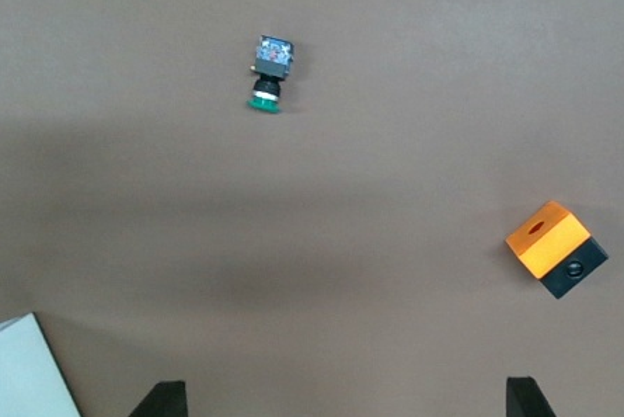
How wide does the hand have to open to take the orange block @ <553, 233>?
7.1 centimetres
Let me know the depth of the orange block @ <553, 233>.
56.2 centimetres
